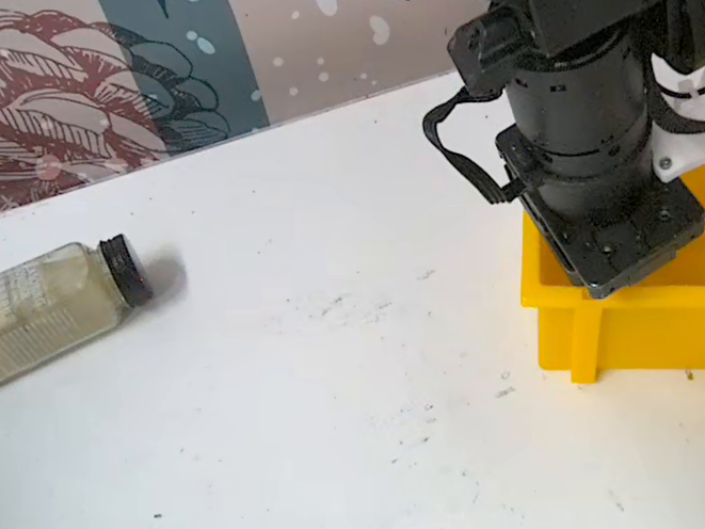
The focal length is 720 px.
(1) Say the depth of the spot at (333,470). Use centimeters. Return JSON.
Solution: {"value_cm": 41.1}
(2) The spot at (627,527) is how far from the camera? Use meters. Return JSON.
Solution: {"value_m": 0.354}
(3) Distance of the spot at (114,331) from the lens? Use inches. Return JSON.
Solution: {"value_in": 19.8}
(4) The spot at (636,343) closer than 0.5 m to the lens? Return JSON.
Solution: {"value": true}
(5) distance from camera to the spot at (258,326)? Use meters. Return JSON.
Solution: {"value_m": 0.481}
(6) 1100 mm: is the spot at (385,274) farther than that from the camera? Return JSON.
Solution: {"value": false}
